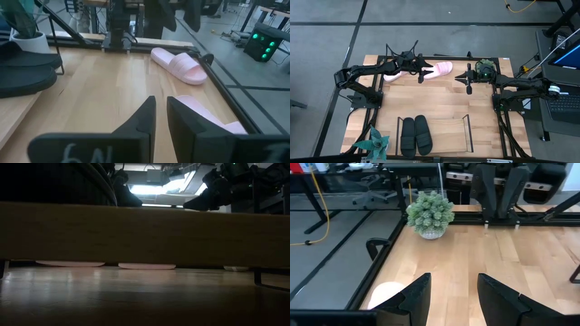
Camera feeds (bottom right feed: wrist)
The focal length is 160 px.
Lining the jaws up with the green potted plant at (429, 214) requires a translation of 43 mm to the left and 2 mm up.
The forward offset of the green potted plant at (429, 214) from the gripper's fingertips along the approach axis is 360 mm.
